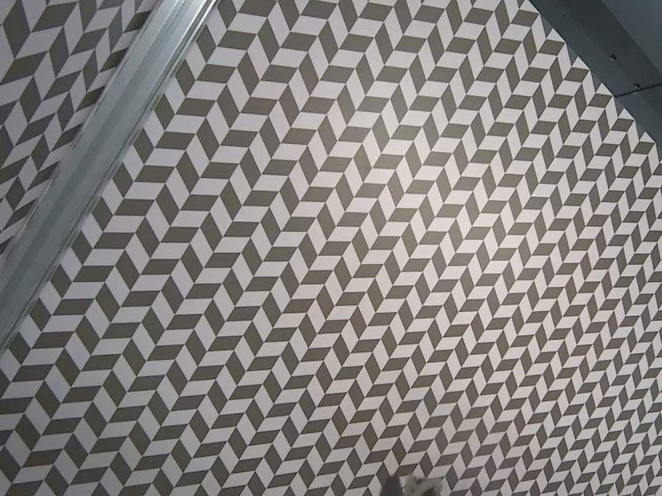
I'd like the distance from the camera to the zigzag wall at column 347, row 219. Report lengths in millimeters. 530 mm or so.
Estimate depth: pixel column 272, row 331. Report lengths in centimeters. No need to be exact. That's 54 cm.
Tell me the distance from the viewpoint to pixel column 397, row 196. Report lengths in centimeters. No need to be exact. Depth: 53 cm.
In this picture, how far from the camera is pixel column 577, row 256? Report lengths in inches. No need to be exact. Maybe 23 in.
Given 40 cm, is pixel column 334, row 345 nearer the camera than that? no
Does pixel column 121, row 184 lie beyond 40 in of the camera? no
